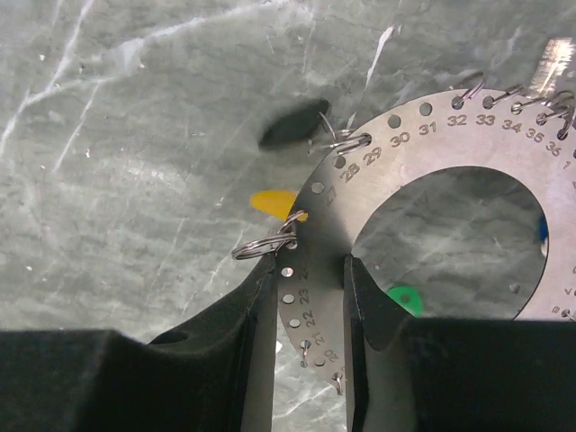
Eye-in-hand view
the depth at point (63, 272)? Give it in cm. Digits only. 25.2
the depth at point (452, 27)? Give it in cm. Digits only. 16.5
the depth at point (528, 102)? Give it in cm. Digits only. 12.8
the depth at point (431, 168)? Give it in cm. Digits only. 13.9
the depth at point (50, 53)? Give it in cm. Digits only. 20.7
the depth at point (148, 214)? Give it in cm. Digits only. 22.7
